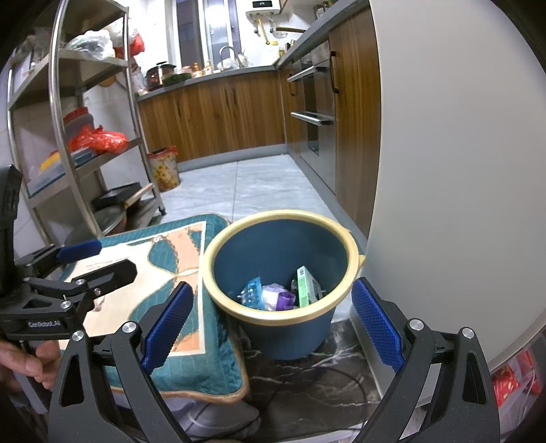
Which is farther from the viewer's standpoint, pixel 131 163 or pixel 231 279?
pixel 131 163

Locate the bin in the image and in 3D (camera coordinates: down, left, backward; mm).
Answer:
(290, 337), at (178, -27, -298)

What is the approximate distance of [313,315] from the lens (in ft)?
0.774

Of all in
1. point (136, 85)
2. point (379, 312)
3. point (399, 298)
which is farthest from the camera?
point (136, 85)

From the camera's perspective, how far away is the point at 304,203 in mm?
998

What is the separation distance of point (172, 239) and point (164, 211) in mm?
724

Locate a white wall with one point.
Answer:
(454, 136)

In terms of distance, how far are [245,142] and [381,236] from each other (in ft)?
5.152

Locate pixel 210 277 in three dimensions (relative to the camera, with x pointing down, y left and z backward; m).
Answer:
(0.080, 0.095, -0.301)

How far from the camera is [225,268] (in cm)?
38.8

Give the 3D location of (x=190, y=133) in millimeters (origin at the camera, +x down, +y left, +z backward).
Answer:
(-760, 688, -1523)

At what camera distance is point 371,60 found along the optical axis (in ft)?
1.072

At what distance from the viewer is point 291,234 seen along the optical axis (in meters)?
0.445

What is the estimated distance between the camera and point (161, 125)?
4.717 ft

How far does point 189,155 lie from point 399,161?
5.684 feet

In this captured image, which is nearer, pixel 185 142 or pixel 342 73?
pixel 342 73

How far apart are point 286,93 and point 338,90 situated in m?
0.901

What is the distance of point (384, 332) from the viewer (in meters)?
0.072

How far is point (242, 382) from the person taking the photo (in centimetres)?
22.3
